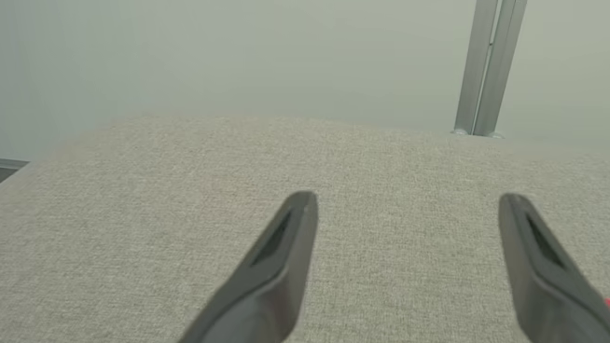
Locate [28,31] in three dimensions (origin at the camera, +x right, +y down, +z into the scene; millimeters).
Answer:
(-459, -237, 857)

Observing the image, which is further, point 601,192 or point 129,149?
point 129,149

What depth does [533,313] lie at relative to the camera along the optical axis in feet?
0.248

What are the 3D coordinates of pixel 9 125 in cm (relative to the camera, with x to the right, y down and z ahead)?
(-55.1, -8.7, 96.7)

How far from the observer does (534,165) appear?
389 millimetres

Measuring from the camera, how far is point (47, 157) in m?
0.439

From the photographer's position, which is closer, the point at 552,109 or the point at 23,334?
the point at 23,334

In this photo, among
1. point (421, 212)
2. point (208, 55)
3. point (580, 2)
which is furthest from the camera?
point (208, 55)

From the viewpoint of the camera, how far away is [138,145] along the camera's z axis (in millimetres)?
435

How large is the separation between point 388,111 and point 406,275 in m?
0.546

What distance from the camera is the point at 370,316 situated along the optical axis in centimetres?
24.6

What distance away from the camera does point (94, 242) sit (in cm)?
31.5

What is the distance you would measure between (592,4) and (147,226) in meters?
0.679

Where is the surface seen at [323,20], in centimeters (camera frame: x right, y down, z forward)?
(3.1, -24.1, 73.3)

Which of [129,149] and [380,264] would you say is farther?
[129,149]

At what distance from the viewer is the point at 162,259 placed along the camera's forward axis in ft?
0.966

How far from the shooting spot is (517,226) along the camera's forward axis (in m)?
0.087

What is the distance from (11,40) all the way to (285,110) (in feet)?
1.582

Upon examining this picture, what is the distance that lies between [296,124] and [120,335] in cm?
27.6

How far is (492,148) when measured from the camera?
42.0 centimetres

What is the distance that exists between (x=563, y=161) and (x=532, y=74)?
1.172ft

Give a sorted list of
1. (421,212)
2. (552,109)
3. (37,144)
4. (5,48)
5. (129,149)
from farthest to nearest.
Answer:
(37,144), (5,48), (552,109), (129,149), (421,212)

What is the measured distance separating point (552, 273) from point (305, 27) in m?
0.716
